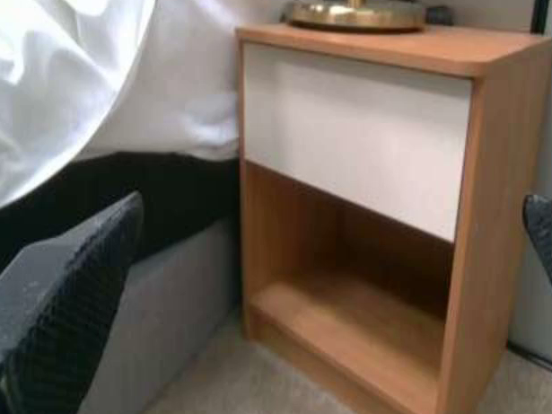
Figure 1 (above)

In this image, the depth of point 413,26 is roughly 648 mm.
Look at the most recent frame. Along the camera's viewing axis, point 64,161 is 469 mm out.
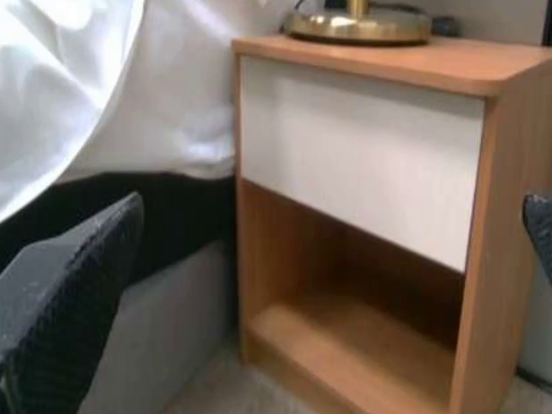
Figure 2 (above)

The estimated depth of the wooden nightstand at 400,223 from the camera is 524 mm.
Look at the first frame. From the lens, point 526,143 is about 638 mm away.
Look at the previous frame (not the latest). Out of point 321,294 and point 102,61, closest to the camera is point 102,61.
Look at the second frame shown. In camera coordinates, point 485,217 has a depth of 453 mm.
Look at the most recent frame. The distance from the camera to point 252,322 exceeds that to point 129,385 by 141 mm.
